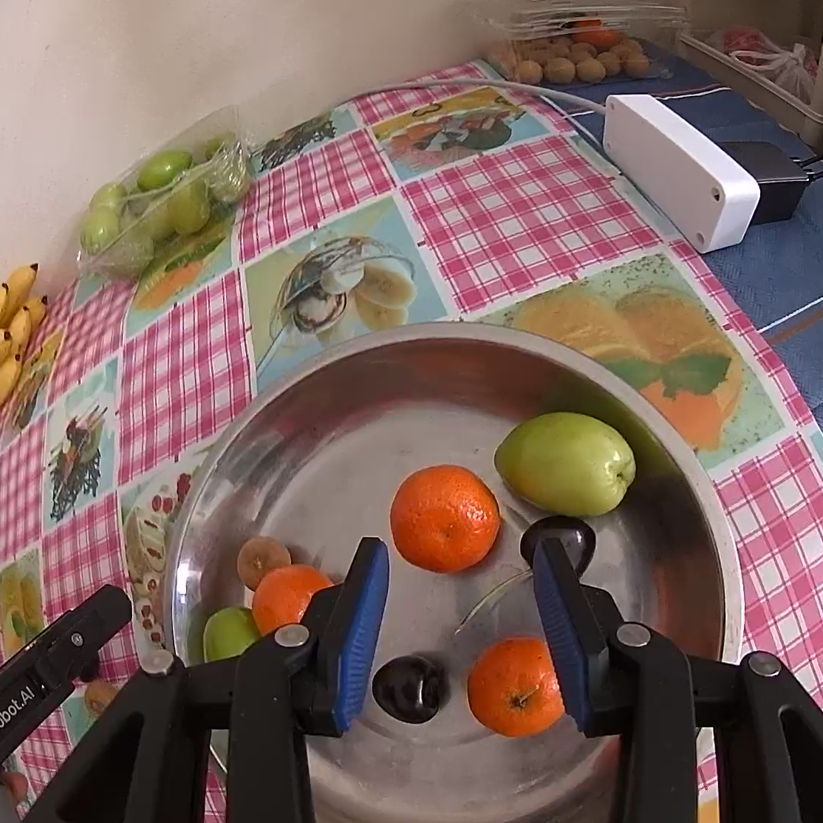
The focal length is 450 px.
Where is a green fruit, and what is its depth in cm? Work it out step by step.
Pixel: (571, 465)
Edge pixels: (540, 507), (591, 417)
Apparent span = sqrt((591 - 540)**2 + (507 - 417)**2) = 103 px
Physical span ~ 3.6 cm
Distance from the camera = focal length * physical span / apparent span = 450 * 3.6 / 103 = 15.7 cm
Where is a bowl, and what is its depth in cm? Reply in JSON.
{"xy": [440, 801], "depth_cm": 14.1}
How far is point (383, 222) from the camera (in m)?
0.259
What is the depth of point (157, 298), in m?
0.290
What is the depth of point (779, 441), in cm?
16.4
